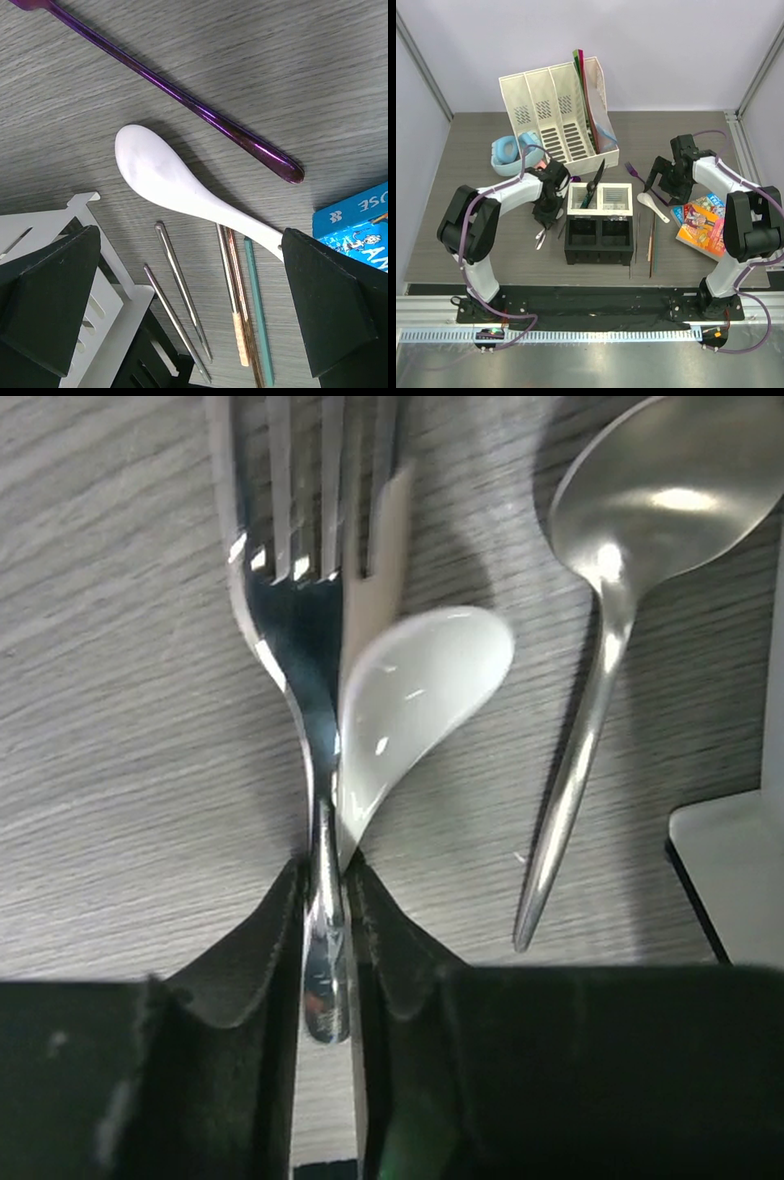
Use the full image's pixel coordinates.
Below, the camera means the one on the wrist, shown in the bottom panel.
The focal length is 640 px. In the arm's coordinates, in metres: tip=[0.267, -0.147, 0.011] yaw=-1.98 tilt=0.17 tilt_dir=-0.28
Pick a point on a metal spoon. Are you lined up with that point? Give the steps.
Metal spoon: at (637, 527)
Where the gripper would land: (330, 870)
Gap right in the image ≈ 0.043 m
Gap up in the image ≈ 0.082 m
Image right, in the arm's axes = (cos(yaw), sin(yaw)) = (cos(-1.98), sin(-1.98)) = (-0.398, -0.917)
Image up, in the arm's axes = (-sin(yaw), cos(yaw)) = (0.917, -0.398)
Move = gap right × image right + gap up × image up = 0.043 × (-0.398, -0.917) + 0.082 × (0.917, -0.398) = (0.058, -0.072) m
Target = tip + move = (0.267, -0.147) + (0.058, -0.072) = (0.325, -0.219) m
Distance to move = √(0.058² + (-0.072)²) = 0.092 m
Lined up (within 0.02 m)? 0.092 ≥ 0.02, so no
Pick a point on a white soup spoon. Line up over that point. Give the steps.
White soup spoon: at (412, 698)
Where the gripper would land: (330, 870)
Gap right in the image ≈ 0.015 m
Gap up in the image ≈ 0.051 m
Image right, in the arm's axes = (cos(yaw), sin(yaw)) = (cos(-1.98), sin(-1.98)) = (-0.398, -0.917)
Image up, in the arm's axes = (-sin(yaw), cos(yaw)) = (0.917, -0.398)
Move = gap right × image right + gap up × image up = 0.015 × (-0.398, -0.917) + 0.051 × (0.917, -0.398) = (0.041, -0.034) m
Target = tip + move = (0.267, -0.147) + (0.041, -0.034) = (0.308, -0.181) m
Distance to move = √(0.041² + (-0.034)²) = 0.053 m
Lined up before moving (within 0.02 m)? 0.053 ≥ 0.02, so no
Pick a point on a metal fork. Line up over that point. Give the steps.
Metal fork: at (308, 641)
Where the gripper would land: (330, 870)
Gap right in the image ≈ -0.003 m
Gap up in the image ≈ 0.061 m
Image right, in the arm's axes = (cos(yaw), sin(yaw)) = (cos(-1.98), sin(-1.98)) = (-0.398, -0.917)
Image up, in the arm's axes = (-sin(yaw), cos(yaw)) = (0.917, -0.398)
Move = gap right × image right + gap up × image up = -0.003 × (-0.398, -0.917) + 0.061 × (0.917, -0.398) = (0.057, -0.022) m
Target = tip + move = (0.267, -0.147) + (0.057, -0.022) = (0.324, -0.169) m
Distance to move = √(0.057² + (-0.022)²) = 0.061 m
Lined up before moving (within 0.02 m)? 0.061 ≥ 0.02, so no
